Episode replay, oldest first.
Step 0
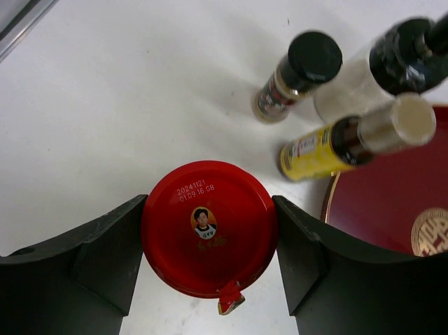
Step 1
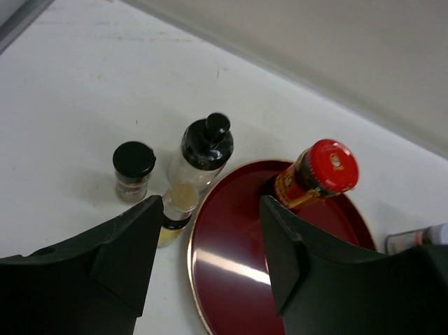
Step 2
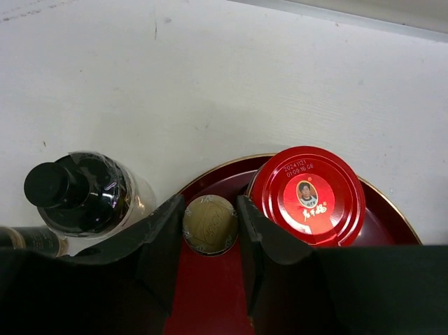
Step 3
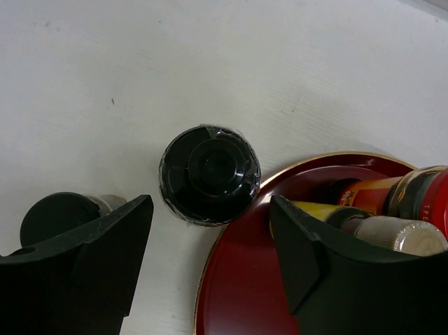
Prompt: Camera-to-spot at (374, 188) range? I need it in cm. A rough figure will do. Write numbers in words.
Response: Twenty centimetres

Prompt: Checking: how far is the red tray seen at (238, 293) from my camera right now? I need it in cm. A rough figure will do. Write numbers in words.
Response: Twenty-five centimetres

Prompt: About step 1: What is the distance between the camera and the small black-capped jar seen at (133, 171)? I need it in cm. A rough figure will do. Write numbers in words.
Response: Twenty-seven centimetres

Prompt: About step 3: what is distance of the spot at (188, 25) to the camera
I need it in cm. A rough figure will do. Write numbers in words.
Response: Twenty-seven centimetres

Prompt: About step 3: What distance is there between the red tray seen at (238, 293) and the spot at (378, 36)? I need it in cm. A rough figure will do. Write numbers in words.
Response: Thirty-two centimetres

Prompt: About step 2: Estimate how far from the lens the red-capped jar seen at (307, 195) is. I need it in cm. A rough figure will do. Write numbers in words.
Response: Sixteen centimetres

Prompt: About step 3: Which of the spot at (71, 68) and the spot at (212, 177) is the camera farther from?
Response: The spot at (71, 68)

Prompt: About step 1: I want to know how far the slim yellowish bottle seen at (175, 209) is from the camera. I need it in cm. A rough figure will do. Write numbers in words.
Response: Twenty-two centimetres

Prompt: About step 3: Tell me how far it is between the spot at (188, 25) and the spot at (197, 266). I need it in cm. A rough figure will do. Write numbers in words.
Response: Twenty-four centimetres

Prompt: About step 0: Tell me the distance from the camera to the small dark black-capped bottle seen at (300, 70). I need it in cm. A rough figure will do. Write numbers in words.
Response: Nineteen centimetres

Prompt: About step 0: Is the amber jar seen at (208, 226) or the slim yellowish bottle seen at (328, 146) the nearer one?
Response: The amber jar

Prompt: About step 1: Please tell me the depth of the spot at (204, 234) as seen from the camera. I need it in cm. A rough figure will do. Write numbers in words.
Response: Thirty-seven centimetres

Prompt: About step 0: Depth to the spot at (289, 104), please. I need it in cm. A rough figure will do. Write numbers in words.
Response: Twenty-four centimetres

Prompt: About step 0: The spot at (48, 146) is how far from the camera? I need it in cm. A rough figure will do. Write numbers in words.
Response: Twenty-six centimetres

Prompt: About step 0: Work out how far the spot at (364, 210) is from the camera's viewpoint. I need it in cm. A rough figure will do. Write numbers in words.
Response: Twenty-nine centimetres

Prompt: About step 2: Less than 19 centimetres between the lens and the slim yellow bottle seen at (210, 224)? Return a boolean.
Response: True

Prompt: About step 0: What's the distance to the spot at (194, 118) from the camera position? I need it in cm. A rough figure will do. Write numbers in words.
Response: Twenty-eight centimetres

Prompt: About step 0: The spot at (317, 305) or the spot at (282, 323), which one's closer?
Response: The spot at (317, 305)

